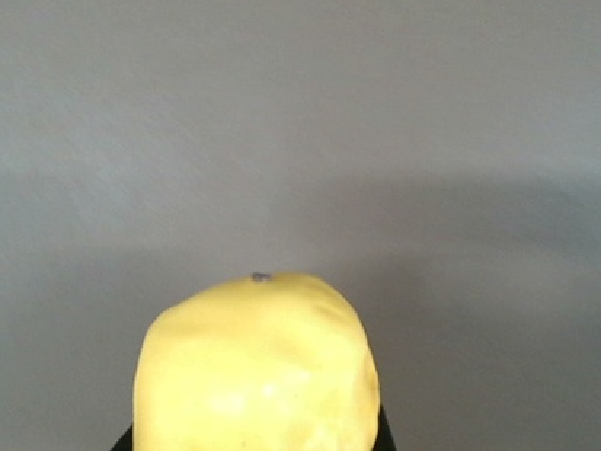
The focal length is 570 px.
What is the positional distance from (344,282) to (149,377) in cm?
12.8

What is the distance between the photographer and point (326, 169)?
0.776 ft

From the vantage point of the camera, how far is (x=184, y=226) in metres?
0.240

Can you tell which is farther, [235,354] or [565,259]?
[565,259]

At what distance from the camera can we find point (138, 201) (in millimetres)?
241

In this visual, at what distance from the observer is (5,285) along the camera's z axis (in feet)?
0.804

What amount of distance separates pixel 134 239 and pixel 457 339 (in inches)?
5.68

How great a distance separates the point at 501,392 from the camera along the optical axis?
238 millimetres

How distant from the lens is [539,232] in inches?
9.21

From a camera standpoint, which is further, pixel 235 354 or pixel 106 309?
pixel 106 309

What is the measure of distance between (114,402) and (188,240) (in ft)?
0.260

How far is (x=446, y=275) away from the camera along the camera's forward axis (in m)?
0.236

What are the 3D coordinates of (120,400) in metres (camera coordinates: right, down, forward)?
(-0.079, 0.077, 0.245)

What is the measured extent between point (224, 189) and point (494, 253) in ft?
0.380

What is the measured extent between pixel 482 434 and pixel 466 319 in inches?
2.00

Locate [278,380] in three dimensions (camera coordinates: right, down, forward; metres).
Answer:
(-0.004, 0.032, 0.114)

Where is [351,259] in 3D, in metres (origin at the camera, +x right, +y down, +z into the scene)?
(0.021, 0.015, 0.238)

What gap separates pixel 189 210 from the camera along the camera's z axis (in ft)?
0.787

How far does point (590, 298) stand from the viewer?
0.234 m

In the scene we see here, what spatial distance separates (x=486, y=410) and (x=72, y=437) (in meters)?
0.182

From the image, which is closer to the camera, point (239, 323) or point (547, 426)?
point (239, 323)
